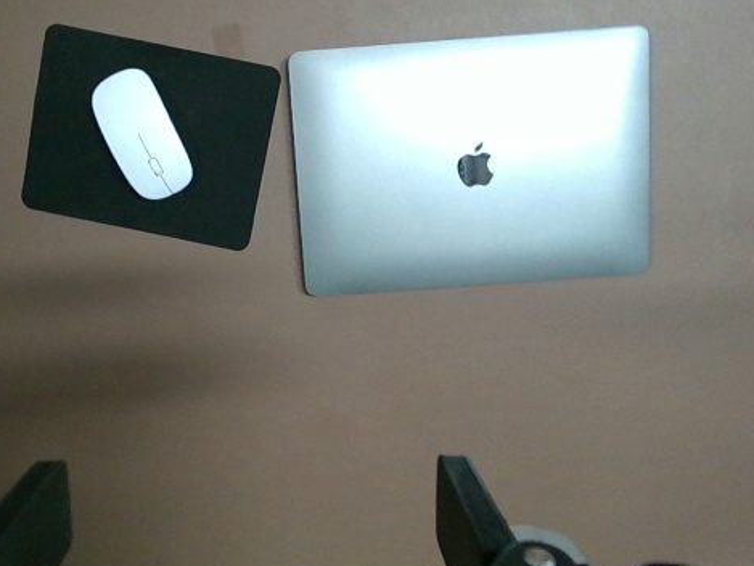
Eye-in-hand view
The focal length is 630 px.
the laptop at x=460, y=161 measured length: 30.4 cm
the laptop at x=460, y=161 width estimate: 21.1 cm
the laptop at x=460, y=161 depth estimate: 53.4 cm
